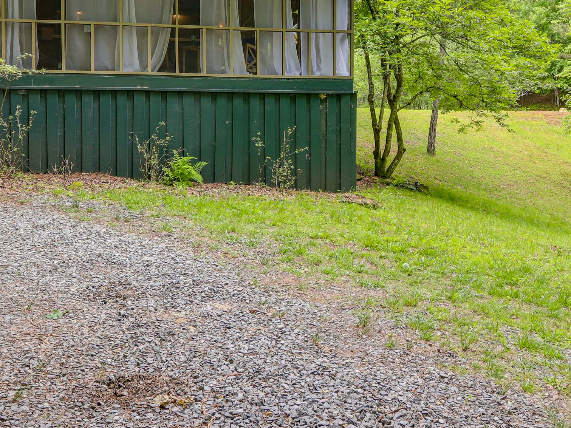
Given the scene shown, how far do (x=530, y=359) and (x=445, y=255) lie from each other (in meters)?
2.66

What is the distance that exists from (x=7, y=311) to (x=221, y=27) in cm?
691

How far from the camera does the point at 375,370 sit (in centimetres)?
359

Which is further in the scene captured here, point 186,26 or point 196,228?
point 186,26

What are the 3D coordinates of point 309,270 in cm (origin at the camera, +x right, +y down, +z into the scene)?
(26, 48, 560)

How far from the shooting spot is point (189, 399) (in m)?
3.20

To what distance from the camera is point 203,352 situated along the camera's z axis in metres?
3.74

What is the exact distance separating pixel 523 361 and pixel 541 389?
395 mm

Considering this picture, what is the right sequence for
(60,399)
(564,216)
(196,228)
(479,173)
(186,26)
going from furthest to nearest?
(479,173) → (564,216) → (186,26) → (196,228) → (60,399)

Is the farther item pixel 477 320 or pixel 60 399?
pixel 477 320

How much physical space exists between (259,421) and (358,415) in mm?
488

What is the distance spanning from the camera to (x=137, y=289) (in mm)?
4768

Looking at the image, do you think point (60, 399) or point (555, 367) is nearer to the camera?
point (60, 399)

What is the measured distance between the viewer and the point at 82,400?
3.15 m

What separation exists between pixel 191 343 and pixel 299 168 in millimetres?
6857

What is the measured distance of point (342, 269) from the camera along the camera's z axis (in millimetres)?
5693

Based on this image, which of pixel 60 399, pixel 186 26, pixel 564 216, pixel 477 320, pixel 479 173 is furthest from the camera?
pixel 479 173

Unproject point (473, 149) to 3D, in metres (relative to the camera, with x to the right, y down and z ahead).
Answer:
(6.22, -2.16, 18.46)

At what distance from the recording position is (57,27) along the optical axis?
9.73 meters

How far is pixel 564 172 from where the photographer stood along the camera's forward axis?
17.8 meters

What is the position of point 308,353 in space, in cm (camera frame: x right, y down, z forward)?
(17, 82, 378)

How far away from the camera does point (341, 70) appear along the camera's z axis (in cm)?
1043

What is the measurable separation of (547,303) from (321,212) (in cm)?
393
